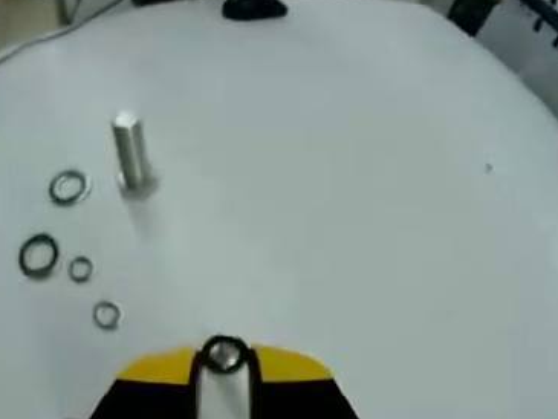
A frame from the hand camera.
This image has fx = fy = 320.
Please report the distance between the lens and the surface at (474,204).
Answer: approx. 0.311 m
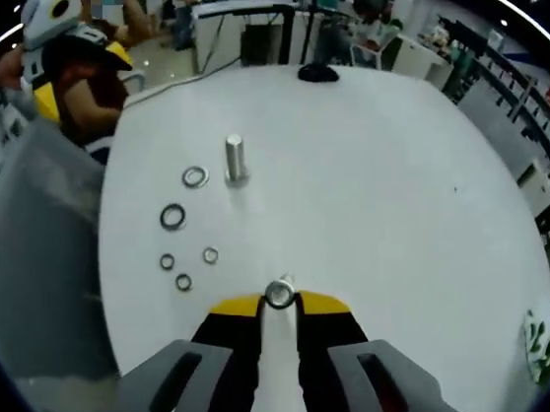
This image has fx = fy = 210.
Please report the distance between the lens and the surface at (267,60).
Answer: approx. 1.809 m
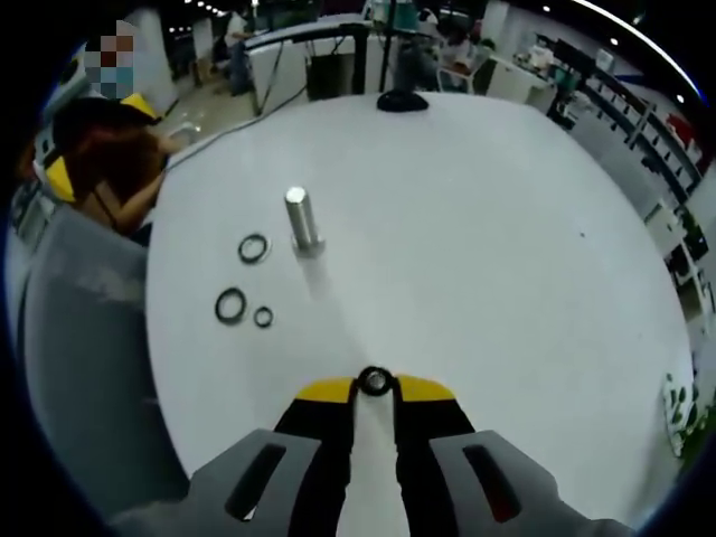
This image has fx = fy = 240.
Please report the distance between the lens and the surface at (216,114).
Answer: approx. 1.974 m
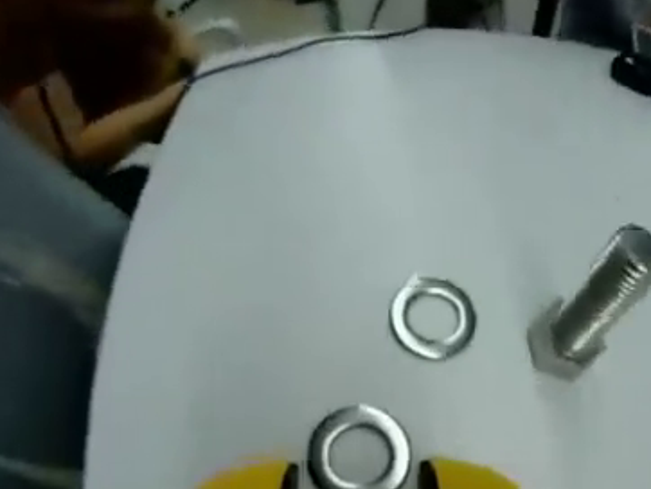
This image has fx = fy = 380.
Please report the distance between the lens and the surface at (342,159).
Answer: approx. 0.218 m
